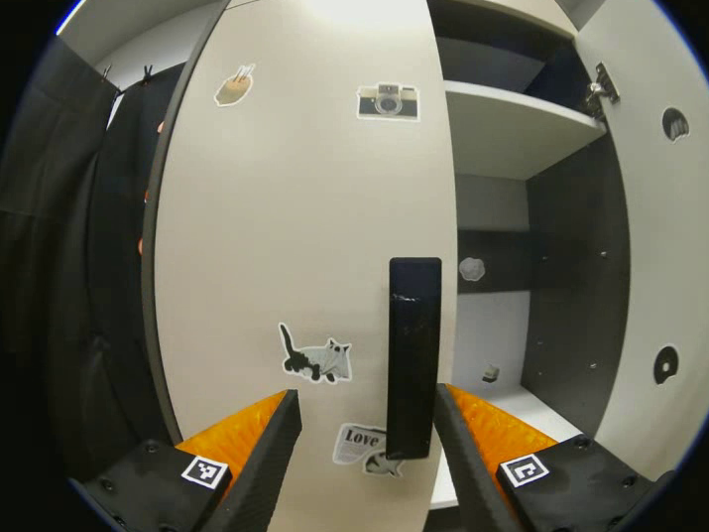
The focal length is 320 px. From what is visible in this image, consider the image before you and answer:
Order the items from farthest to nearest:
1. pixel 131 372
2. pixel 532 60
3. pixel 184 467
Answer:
pixel 131 372
pixel 532 60
pixel 184 467

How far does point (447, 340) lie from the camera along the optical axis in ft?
0.639

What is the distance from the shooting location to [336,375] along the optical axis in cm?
20.3

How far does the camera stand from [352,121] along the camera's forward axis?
0.694ft

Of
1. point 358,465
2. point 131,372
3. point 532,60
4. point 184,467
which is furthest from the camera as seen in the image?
point 131,372

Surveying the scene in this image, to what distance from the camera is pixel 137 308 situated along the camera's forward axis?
0.763 meters

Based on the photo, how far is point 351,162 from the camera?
21.0 cm

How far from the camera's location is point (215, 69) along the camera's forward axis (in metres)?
0.225

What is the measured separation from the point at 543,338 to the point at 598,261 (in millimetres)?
180

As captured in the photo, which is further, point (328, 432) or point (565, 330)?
point (565, 330)

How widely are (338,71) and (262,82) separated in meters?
0.066

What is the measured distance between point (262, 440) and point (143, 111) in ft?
3.666

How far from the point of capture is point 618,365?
0.246 m

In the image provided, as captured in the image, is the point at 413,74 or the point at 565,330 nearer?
the point at 413,74

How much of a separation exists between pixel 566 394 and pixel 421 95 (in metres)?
0.456

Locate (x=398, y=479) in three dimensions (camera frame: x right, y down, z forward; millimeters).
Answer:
(33, 197, 198)

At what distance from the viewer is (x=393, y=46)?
214mm

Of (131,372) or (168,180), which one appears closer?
(168,180)

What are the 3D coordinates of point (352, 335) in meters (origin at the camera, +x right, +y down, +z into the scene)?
(-0.001, 0.052, 0.203)

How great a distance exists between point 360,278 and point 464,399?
10.8 centimetres

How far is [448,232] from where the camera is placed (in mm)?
203

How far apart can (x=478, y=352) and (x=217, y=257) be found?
0.434m

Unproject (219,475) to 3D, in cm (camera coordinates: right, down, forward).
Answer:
(-4.1, 7.2, 6.8)
